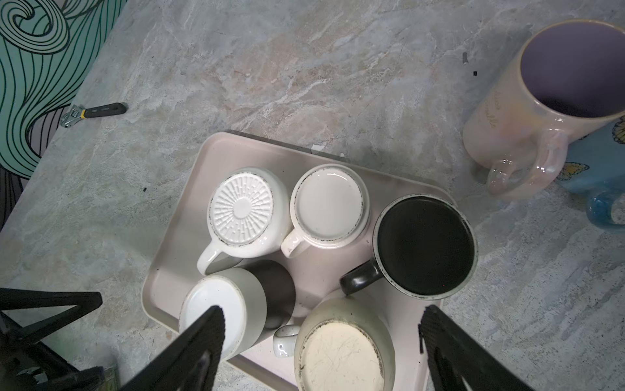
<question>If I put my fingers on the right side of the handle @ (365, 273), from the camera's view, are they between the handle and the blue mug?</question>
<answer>Yes.</answer>
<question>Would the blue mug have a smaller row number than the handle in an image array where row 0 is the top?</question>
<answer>Yes.</answer>
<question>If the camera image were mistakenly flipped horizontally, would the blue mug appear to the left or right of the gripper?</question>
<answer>Left.</answer>
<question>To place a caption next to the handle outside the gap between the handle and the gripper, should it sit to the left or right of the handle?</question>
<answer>Right.</answer>
